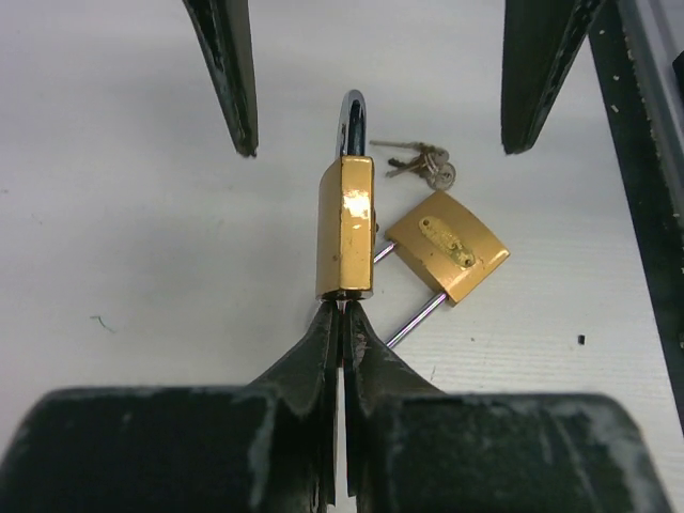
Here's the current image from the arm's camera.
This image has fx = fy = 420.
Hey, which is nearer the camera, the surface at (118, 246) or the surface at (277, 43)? the surface at (118, 246)
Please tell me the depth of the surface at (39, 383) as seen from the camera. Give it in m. around 0.210 m
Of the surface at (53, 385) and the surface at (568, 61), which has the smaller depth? the surface at (568, 61)
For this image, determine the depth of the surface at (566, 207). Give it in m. around 0.261 m
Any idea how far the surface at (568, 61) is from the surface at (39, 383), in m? around 0.265 m
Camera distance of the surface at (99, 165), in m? around 0.263 m
